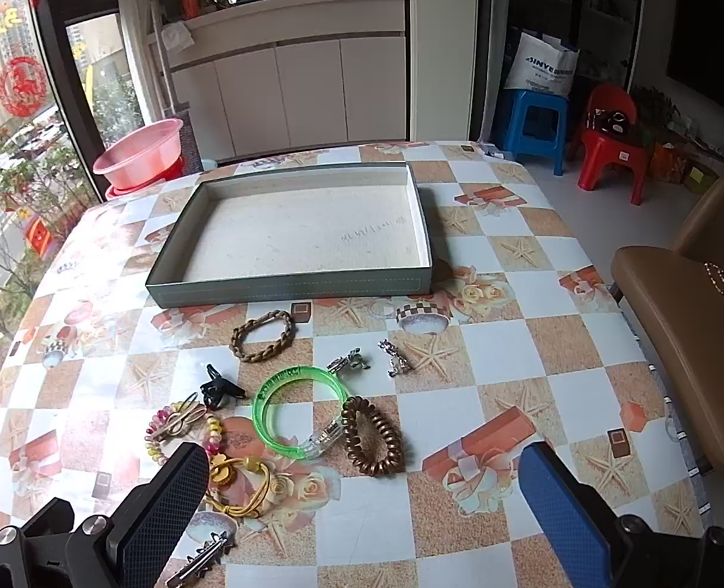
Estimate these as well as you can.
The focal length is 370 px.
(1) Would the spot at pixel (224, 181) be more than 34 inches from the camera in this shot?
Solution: No
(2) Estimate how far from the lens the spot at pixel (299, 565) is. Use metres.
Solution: The distance between the lens and the spot at pixel (299, 565) is 0.190 metres.
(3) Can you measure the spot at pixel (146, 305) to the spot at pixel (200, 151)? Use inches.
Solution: The real-world distance between the spot at pixel (146, 305) and the spot at pixel (200, 151) is approximately 64.5 inches.
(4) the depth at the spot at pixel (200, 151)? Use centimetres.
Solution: From the viewpoint of this photo, the spot at pixel (200, 151) is 168.6 centimetres away.
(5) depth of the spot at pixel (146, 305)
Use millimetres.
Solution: The camera is separated from the spot at pixel (146, 305) by 365 millimetres.
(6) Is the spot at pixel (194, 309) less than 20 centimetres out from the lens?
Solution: No
